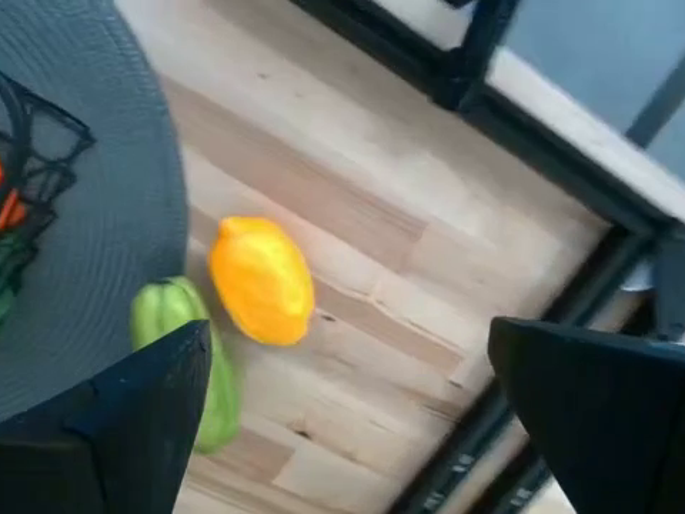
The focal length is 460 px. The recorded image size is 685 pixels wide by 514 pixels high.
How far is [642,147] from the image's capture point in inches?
11.74

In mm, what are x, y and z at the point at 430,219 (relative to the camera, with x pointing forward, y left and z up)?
(291, -54, 23)

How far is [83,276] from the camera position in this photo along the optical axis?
27.4 centimetres

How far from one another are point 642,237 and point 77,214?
0.341 m

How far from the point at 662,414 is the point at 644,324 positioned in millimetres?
296

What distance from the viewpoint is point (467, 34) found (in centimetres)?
23.4

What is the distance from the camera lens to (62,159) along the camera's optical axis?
0.252m

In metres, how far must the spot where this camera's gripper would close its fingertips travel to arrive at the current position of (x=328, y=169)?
0.179

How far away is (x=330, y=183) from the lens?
277mm

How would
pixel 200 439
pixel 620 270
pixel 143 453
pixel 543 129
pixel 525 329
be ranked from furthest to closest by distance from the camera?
pixel 620 270 > pixel 543 129 > pixel 200 439 > pixel 525 329 > pixel 143 453

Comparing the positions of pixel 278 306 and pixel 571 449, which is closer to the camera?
pixel 571 449

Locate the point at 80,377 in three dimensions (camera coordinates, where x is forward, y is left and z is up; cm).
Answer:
(29.3, 17.5, -8.1)

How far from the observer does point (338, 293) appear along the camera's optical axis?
298mm

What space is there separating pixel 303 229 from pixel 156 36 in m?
0.134

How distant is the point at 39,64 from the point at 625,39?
0.330m

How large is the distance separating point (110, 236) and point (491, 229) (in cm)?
23.6

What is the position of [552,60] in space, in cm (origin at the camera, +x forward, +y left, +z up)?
(27.5, -12.1, 11.3)

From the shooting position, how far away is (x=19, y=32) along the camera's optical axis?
0.233 meters

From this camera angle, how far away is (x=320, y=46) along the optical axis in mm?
253

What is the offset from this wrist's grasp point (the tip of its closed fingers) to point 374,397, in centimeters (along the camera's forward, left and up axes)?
(21.5, -2.0, -7.9)

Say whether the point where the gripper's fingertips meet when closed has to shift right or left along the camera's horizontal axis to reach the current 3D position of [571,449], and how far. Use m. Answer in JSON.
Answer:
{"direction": "right", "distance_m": 0.038}

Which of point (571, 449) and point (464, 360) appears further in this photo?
point (464, 360)

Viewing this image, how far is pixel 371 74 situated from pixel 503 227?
0.411 feet

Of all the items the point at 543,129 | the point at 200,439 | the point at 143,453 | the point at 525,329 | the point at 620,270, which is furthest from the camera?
the point at 620,270

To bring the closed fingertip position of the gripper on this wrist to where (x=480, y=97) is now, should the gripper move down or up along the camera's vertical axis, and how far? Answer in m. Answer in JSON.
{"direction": "up", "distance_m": 0.103}

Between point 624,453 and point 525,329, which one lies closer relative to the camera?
point 624,453

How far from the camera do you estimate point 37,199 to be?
25.5 centimetres
